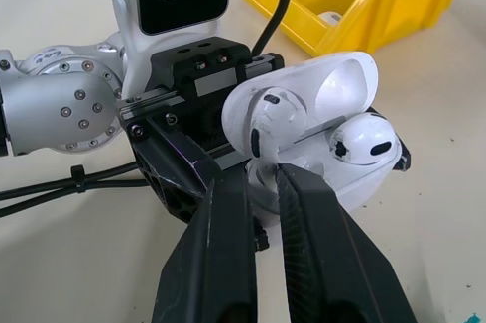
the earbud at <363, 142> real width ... 0.8 inches.
